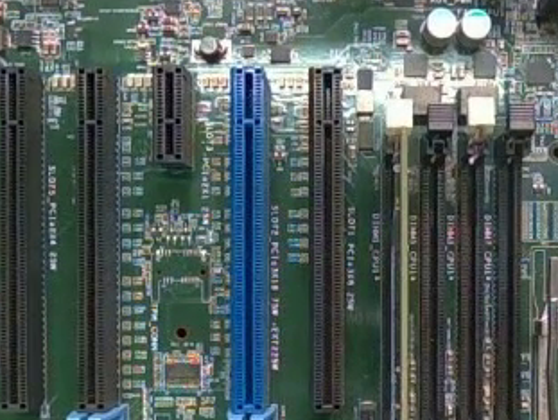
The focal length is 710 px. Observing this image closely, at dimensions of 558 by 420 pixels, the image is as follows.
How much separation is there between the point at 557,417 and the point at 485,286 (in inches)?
1.62

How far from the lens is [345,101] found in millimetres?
198

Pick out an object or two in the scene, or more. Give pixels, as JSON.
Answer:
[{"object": "ram", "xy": [406, 376]}]

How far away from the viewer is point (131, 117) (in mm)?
203

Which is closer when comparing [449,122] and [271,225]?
[449,122]

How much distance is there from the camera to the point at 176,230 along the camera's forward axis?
0.199m

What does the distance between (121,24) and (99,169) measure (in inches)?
1.61

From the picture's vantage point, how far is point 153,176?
0.201 metres

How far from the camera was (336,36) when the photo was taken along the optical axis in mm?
200

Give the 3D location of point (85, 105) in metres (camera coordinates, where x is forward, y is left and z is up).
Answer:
(0.197, 0.051, 0.027)

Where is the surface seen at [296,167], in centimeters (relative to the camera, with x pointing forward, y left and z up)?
(19.7, -0.5, 1.1)

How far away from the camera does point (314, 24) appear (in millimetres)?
200

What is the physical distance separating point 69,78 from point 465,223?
0.382ft

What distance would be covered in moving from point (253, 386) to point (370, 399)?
0.107ft

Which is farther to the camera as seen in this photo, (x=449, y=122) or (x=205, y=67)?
(x=205, y=67)

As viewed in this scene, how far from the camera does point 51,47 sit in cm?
20.6

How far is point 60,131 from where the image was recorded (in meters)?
0.205
